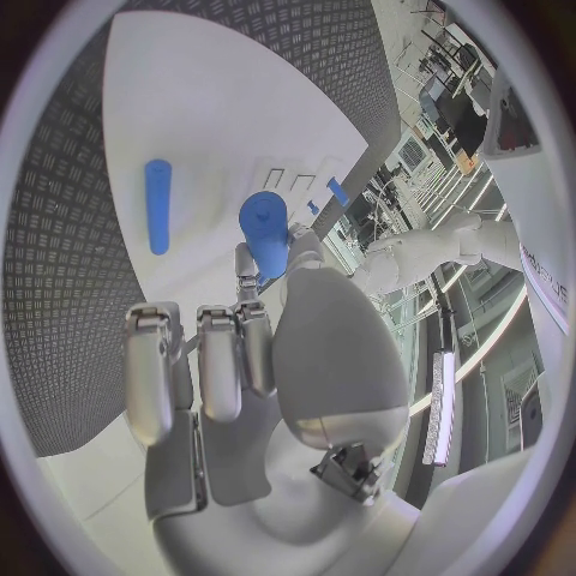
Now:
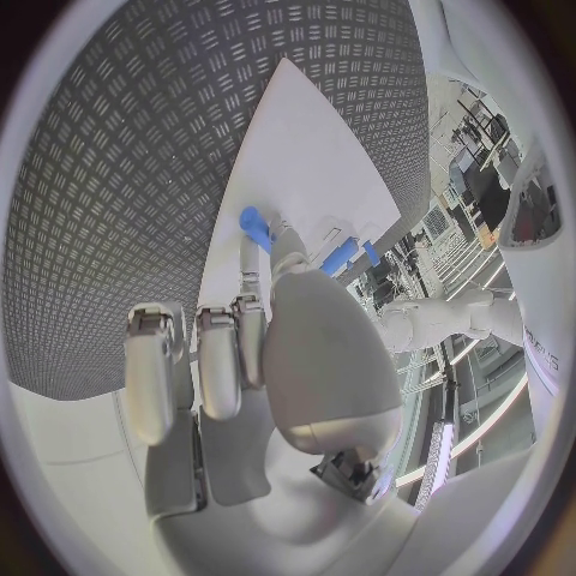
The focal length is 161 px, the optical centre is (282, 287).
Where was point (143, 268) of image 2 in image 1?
[77, 296]
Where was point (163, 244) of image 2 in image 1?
[83, 265]
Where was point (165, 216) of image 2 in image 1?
[70, 239]
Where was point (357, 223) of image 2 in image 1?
[313, 160]
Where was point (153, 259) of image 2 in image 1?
[81, 284]
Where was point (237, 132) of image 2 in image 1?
[99, 116]
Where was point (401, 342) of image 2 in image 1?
[388, 282]
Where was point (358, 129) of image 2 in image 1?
[266, 37]
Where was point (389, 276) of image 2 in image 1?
[370, 215]
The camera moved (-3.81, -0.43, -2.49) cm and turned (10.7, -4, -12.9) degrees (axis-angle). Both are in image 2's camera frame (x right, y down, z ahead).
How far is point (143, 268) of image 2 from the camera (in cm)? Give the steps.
Same point in image 1: (77, 296)
Lens distortion: too large to triangulate
Depth by eye ≈ 9.5 cm
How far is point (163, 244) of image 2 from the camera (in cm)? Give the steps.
Same point in image 1: (83, 265)
Lens distortion: too large to triangulate
Depth by eye ≈ 9.3 cm
